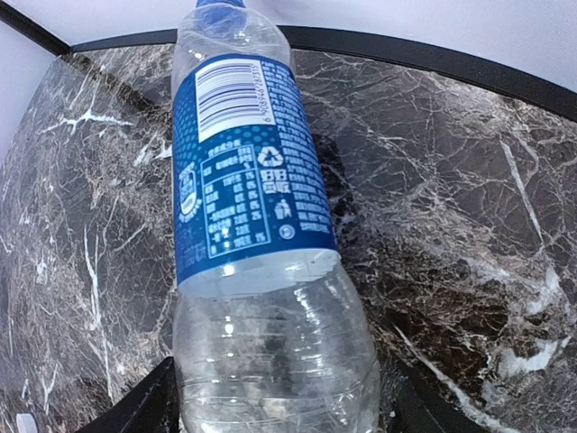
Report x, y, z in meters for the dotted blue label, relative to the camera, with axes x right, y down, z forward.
(-0.008, -0.005, 0.080)
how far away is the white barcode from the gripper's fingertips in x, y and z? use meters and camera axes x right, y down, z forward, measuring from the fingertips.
(-0.015, -0.088, -0.003)
